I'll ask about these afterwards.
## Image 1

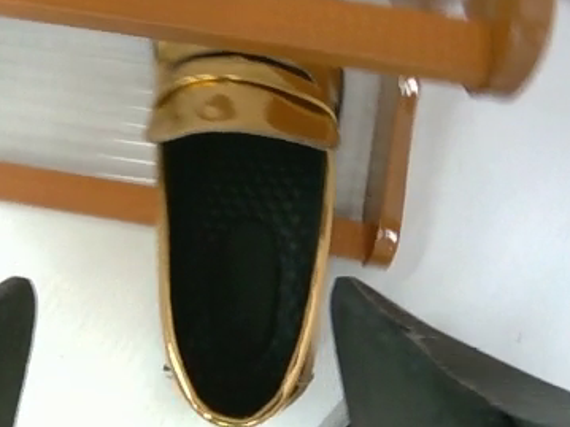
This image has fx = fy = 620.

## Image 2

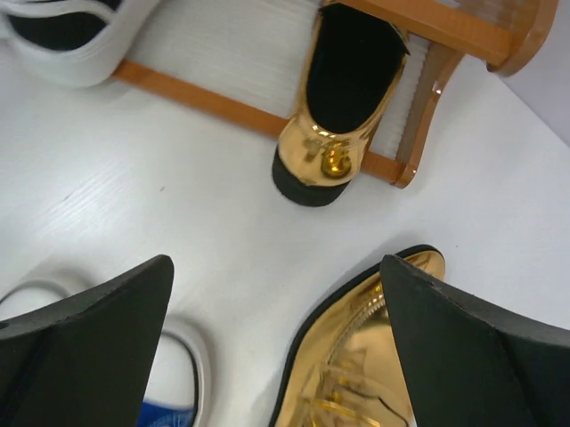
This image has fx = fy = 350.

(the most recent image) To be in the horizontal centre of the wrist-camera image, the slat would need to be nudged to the left.
